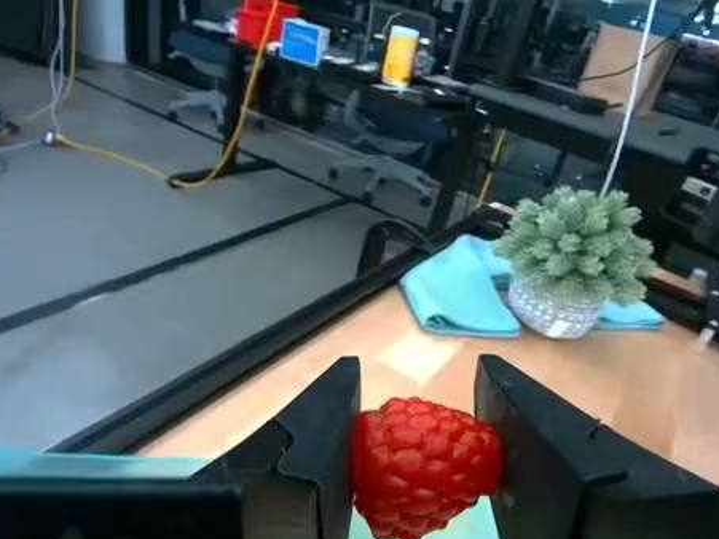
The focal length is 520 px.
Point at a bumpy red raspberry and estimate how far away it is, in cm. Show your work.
Position in the image: (426, 466)
Endpoints: (427, 401), (427, 535)
Size in the image = 535 - 401 = 134 px
Actual size ≈ 2.2 cm
Distance = focal length · actual size / size in the image = 520 · 2.2 / 134 = 8.5 cm
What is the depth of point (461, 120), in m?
1.876
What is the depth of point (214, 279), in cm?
202.2
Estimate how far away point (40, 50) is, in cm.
382.9
